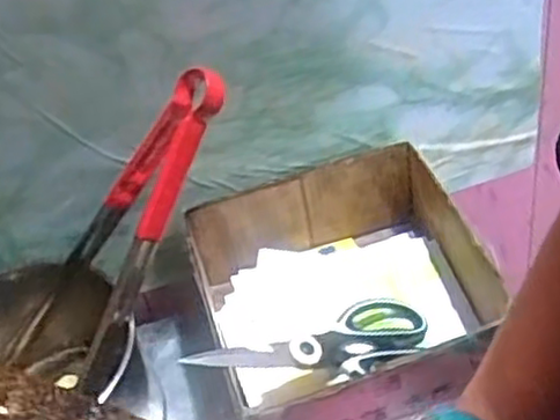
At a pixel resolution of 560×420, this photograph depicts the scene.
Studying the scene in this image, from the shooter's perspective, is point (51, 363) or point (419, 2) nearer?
point (419, 2)

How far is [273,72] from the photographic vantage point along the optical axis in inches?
24.38

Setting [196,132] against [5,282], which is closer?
[196,132]

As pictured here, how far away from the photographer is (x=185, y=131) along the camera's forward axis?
0.557 m

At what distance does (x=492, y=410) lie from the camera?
408 mm

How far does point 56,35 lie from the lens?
0.570 meters

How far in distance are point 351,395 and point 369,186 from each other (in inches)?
8.86

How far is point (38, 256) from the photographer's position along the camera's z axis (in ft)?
2.220

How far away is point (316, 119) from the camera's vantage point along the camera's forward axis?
0.663m

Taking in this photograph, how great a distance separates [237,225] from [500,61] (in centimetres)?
26.3

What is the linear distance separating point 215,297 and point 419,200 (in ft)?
0.660

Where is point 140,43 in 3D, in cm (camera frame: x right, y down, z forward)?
(-9.7, -11.8, 58.7)

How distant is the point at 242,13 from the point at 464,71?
0.197 meters

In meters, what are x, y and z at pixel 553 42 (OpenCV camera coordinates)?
(0.234, -0.144, 0.669)

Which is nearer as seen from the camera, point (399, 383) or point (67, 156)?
point (399, 383)

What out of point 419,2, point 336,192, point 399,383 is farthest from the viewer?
point 336,192

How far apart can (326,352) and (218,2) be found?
0.263 m

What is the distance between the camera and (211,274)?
0.725 metres

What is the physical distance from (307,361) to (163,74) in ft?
0.770

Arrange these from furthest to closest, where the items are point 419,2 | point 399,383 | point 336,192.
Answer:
point 336,192, point 419,2, point 399,383

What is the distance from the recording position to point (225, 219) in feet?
2.265

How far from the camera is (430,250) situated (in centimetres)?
68.5

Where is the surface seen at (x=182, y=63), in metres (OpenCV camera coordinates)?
(-0.070, -0.107, 0.604)
